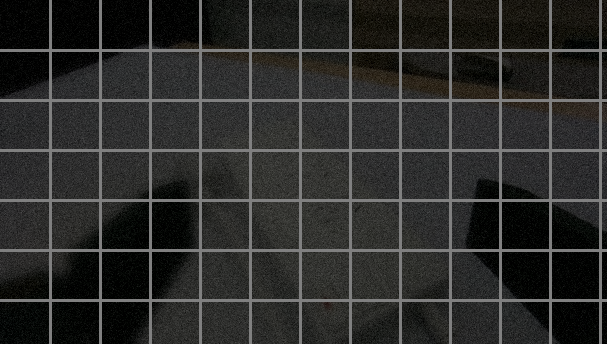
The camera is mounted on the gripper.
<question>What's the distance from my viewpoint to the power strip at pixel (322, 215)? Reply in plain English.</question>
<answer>That's 8.5 inches.</answer>
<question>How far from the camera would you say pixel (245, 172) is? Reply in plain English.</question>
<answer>10.2 inches from the camera.</answer>
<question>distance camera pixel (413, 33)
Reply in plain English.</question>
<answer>It's 48.6 inches away.</answer>
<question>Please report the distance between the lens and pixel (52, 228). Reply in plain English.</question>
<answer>Close to 10.0 inches.</answer>
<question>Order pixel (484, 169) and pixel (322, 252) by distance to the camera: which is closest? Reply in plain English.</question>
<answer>I'd say pixel (322, 252).</answer>
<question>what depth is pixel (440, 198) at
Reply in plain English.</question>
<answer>The depth is 10.1 inches.</answer>
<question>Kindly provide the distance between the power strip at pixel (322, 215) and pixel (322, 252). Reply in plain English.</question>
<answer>They're about 1.2 inches apart.</answer>
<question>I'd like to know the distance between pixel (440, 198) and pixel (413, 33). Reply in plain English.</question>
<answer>Close to 46.3 inches.</answer>
